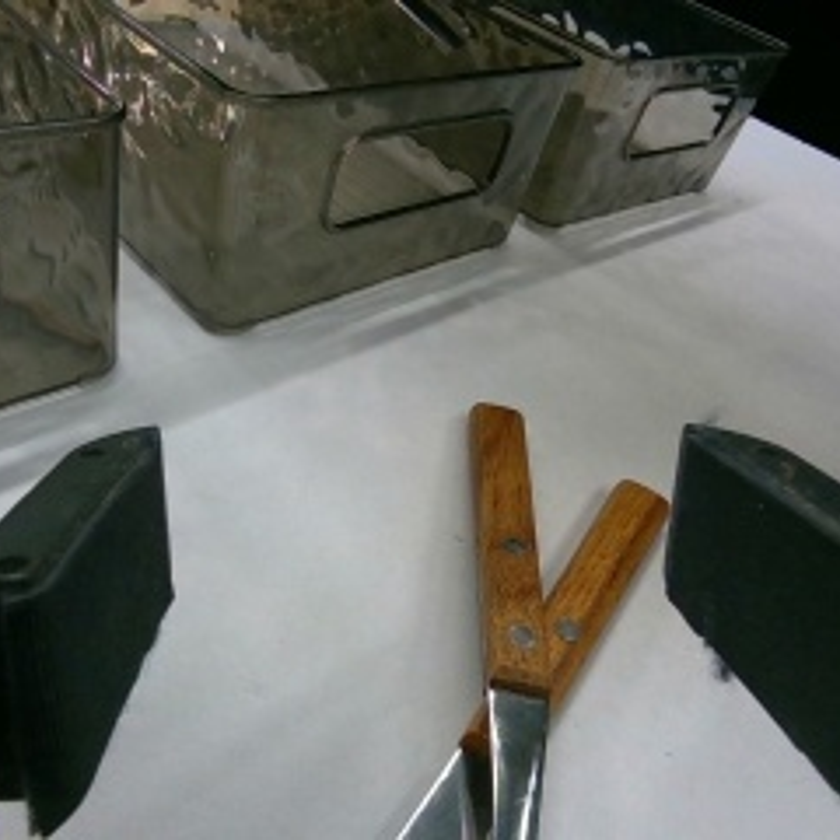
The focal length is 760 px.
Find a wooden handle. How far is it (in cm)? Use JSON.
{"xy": [516, 659], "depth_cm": 15.1}
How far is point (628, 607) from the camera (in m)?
0.192
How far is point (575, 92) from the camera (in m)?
0.297
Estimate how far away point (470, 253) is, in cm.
30.7
